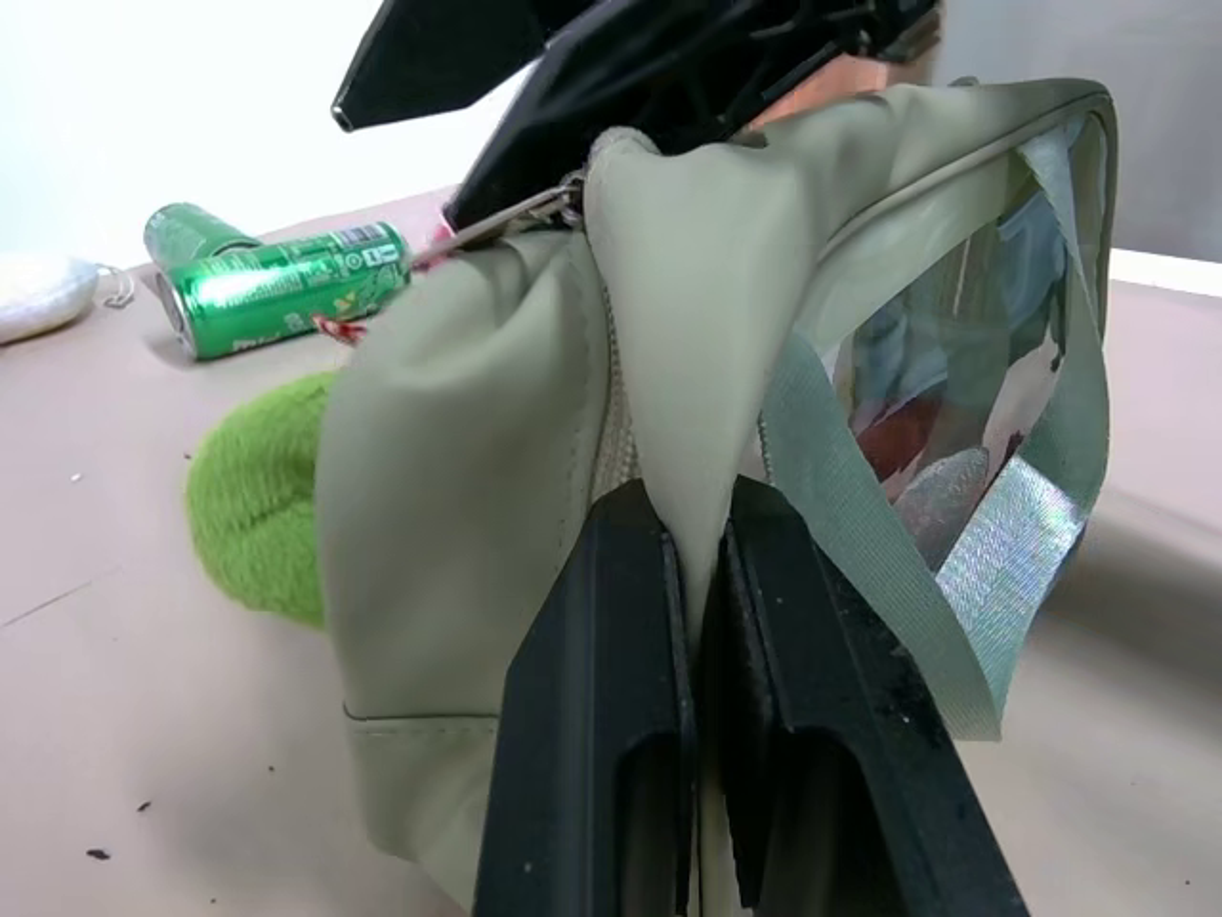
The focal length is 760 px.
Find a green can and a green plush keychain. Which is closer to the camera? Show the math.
Green can: at (239, 300), depth ≈ 41.8 cm
Green plush keychain: at (252, 469), depth ≈ 11.8 cm
Compare the depths: 11.8 < 41.8
Closer to the camera: green plush keychain
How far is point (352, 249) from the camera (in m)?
0.461
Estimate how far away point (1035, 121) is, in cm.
17.2
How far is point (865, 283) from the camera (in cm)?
14.0
